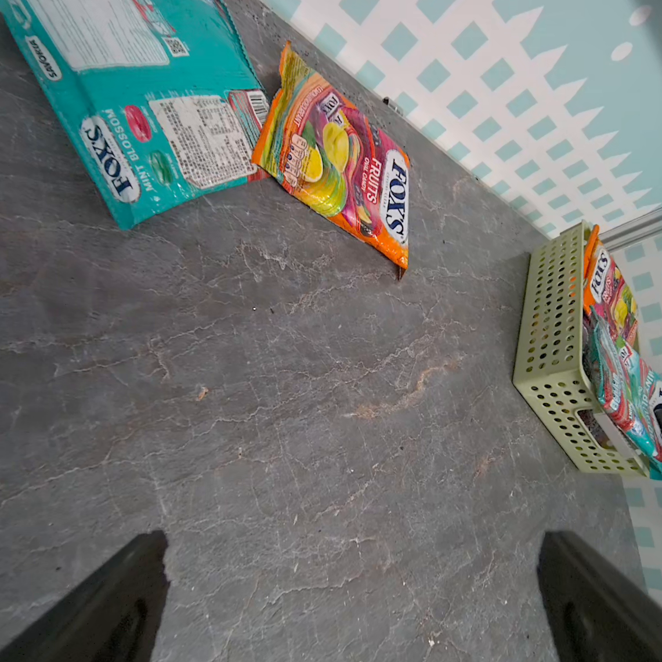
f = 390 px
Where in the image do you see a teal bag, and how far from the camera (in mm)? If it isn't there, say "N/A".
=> (148, 120), 220 millimetres
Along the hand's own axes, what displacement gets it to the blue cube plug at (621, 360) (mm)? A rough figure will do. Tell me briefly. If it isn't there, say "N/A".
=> N/A
